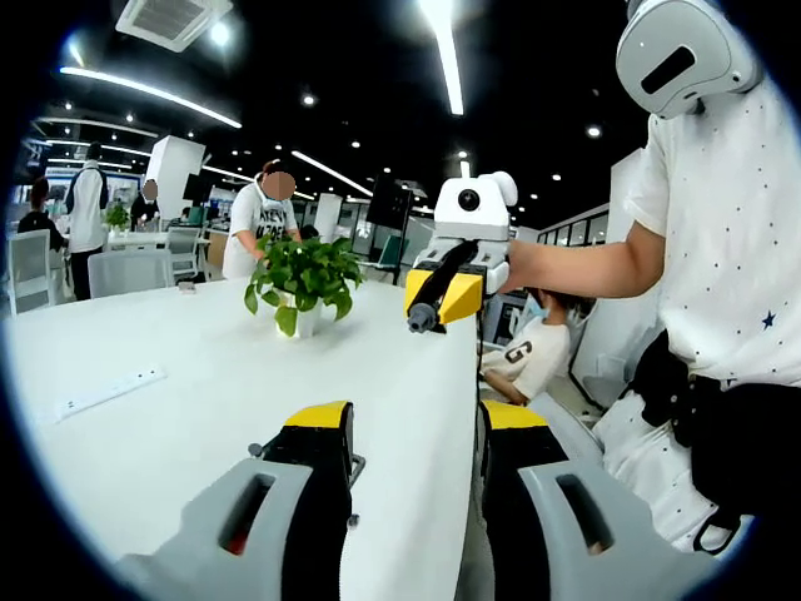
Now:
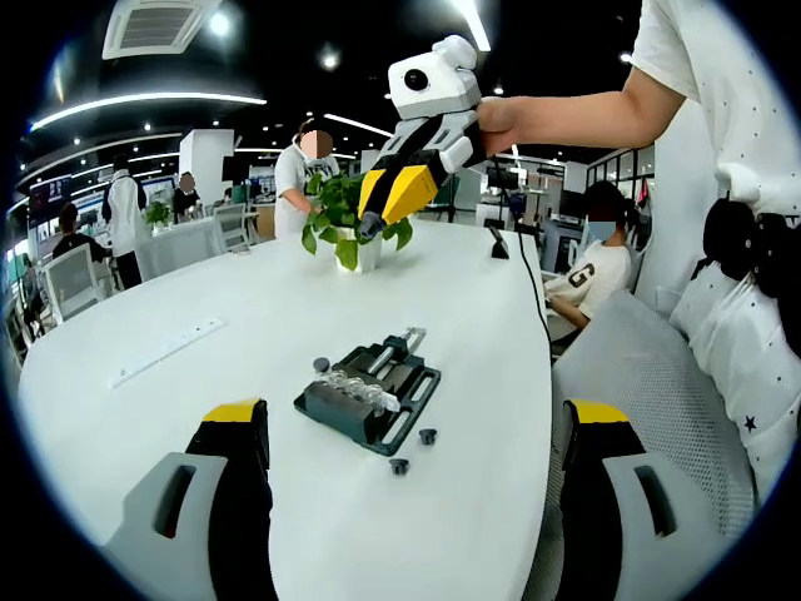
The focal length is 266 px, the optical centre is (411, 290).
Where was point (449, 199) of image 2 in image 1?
[397, 259]
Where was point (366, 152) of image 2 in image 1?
[325, 195]
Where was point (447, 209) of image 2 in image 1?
[393, 270]
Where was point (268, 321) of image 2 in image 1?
[206, 382]
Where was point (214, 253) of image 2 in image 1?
[163, 284]
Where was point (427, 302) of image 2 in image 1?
[359, 381]
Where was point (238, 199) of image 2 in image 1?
[194, 221]
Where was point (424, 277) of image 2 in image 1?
[360, 351]
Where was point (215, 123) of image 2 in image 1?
[190, 135]
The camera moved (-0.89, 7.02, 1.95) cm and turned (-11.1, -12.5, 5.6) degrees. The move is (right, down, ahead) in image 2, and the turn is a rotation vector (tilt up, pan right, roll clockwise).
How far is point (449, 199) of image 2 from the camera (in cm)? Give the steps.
In image 1: (397, 259)
Lens distortion: small
Corrected for the turn = (397, 259) rotated by (11.1, 12.5, -5.6) degrees = (450, 203)
Parallax in y = 203 - 199 = 4 px, too small to triangulate
Estimated depth ≈ 198.4 cm
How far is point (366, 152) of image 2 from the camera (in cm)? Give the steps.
In image 1: (325, 195)
Lens distortion: too large to triangulate
Estimated depth ≈ 568.3 cm
